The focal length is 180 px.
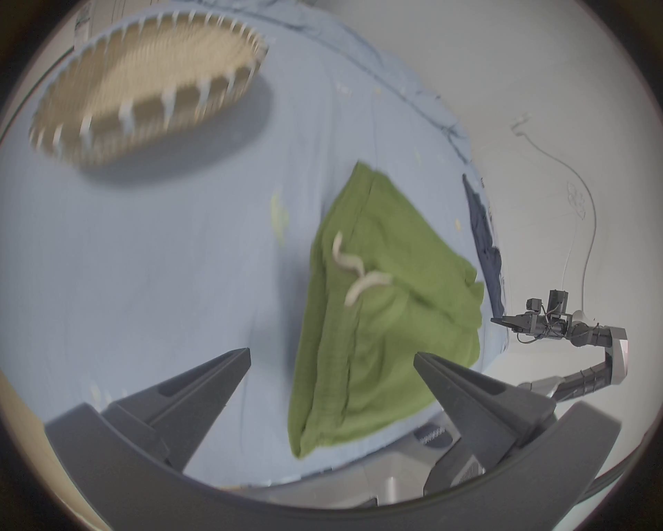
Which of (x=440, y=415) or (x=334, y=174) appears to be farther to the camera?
(x=440, y=415)

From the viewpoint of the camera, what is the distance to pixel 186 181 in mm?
124

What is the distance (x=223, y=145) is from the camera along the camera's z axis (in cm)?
14.5

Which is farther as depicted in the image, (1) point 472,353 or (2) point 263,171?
(1) point 472,353

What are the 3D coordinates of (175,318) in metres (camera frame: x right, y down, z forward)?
(-0.125, 0.042, 0.108)

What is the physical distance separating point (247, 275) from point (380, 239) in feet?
0.47

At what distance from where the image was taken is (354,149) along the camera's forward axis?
249mm

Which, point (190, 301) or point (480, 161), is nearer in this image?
point (190, 301)

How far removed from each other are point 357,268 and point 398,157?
0.30m

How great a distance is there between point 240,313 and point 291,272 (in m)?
0.06

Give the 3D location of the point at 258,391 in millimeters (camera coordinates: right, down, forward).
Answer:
(-67, 111, 131)

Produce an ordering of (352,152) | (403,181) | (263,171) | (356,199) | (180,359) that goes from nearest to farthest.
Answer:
(180,359) → (263,171) → (356,199) → (352,152) → (403,181)

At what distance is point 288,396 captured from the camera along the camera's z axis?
0.14 m

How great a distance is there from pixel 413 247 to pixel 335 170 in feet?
0.48

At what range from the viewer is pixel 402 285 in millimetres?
196

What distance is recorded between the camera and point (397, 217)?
23.3 centimetres

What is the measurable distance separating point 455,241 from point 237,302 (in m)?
0.49

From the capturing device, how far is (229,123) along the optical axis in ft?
0.49

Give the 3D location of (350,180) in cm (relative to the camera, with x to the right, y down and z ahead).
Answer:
(2.0, -10.2, 20.3)

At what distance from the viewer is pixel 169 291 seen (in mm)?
109

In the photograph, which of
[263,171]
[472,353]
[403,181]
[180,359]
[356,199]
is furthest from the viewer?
[472,353]

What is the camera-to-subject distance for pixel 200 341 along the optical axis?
0.380 ft

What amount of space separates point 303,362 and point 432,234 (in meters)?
0.28
